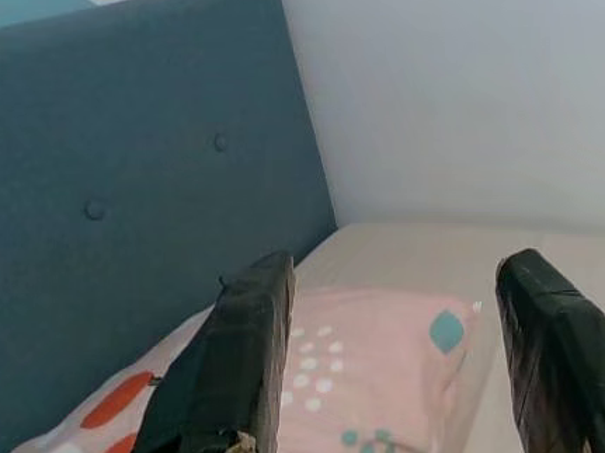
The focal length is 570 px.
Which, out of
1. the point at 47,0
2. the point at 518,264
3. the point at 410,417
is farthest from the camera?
the point at 47,0

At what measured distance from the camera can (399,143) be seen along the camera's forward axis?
0.905 meters

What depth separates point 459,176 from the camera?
2.844 feet

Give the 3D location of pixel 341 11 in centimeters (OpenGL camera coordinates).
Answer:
(6.0, 33.0, -86.0)

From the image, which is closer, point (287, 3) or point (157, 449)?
point (157, 449)

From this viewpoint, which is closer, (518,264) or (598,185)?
(518,264)

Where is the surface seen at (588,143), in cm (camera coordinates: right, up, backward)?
(38.9, 11.3, -74.6)

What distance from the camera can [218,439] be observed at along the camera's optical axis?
6.4cm

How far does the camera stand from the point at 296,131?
3.090 feet

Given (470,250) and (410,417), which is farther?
(470,250)

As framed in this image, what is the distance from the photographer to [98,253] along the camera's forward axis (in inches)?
26.35

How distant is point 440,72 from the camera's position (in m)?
0.812

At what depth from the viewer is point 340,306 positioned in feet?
1.921

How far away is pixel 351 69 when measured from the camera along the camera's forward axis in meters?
0.893

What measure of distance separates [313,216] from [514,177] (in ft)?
1.125

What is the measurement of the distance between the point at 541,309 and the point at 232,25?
0.808 metres

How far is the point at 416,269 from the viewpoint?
81.6 cm

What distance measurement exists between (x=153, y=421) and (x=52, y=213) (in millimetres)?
611

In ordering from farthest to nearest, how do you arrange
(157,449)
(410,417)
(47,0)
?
(47,0) → (410,417) → (157,449)

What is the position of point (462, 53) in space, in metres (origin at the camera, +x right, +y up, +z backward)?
(0.226, 0.244, -0.783)

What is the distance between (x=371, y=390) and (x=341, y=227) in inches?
22.53

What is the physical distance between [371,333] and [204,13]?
500 mm

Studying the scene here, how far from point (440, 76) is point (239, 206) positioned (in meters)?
0.351
